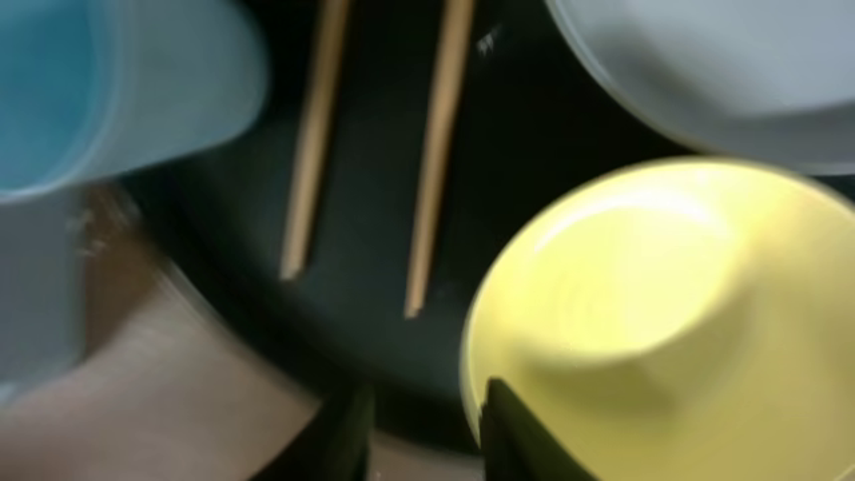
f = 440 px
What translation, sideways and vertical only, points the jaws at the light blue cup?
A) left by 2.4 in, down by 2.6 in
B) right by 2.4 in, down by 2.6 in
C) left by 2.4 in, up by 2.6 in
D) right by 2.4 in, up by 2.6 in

C

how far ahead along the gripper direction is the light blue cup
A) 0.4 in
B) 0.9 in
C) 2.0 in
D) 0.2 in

B

